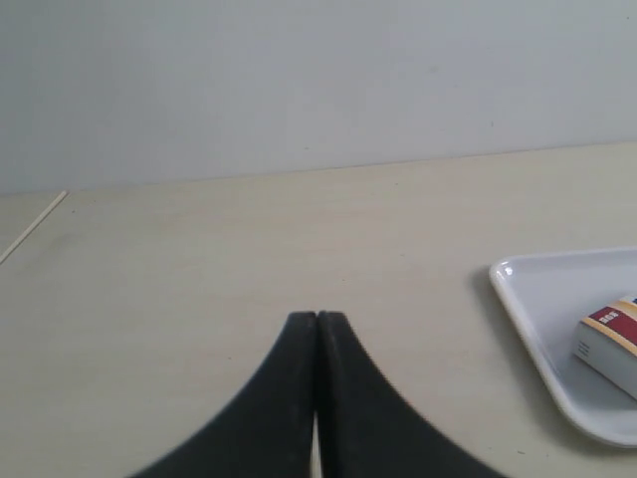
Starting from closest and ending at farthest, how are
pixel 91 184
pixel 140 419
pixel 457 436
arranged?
pixel 457 436 → pixel 140 419 → pixel 91 184

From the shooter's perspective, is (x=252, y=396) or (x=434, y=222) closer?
(x=252, y=396)

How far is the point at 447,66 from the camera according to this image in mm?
629

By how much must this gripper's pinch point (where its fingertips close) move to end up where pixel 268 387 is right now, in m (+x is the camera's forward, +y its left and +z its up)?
(-0.038, 0.010, 0.004)

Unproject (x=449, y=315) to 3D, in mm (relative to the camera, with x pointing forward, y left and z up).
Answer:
(412, -111, -82)

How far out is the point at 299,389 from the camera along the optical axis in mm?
81

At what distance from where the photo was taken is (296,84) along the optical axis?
25.09 inches

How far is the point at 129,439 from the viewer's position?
1.105 ft

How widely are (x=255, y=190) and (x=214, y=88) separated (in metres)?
0.143

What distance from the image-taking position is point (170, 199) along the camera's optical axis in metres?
0.670

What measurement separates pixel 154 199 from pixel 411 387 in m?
0.459

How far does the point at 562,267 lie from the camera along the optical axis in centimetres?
45.0

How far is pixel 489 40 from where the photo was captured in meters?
0.614

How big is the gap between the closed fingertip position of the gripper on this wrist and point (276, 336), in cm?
30.0

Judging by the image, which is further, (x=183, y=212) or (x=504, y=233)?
(x=183, y=212)

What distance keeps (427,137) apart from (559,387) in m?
0.419

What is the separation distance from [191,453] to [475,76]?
651 millimetres

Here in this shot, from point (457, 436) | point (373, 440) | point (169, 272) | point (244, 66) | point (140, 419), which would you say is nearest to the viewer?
point (373, 440)

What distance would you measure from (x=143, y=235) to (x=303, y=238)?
0.196 meters

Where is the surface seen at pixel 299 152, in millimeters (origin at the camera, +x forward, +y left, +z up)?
(690, 25, 90)

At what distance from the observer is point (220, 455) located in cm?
6.2

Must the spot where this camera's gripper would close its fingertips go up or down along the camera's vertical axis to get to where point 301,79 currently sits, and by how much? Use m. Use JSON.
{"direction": "up", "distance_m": 0.210}

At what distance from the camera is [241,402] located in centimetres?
7.7

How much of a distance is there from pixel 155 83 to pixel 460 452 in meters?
0.645

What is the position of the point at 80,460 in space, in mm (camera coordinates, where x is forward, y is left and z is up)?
(326, 156, -160)

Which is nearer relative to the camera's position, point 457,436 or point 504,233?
point 457,436

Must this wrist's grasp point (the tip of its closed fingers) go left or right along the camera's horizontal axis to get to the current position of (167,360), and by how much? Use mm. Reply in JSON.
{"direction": "left", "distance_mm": 122}
